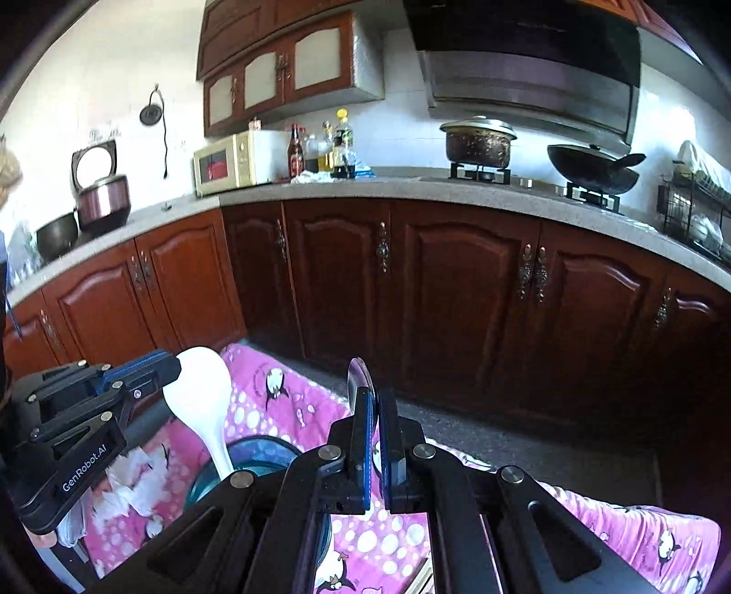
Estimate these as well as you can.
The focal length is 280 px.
Where along the depth axis is the surface at (146, 266), counting from the camera? (Unit: m) Round it.

0.80 m.

Estimate the true distance between the white rice spoon at (197, 392) and the surface at (511, 132). (Unit: m) Round it.

0.95 m.

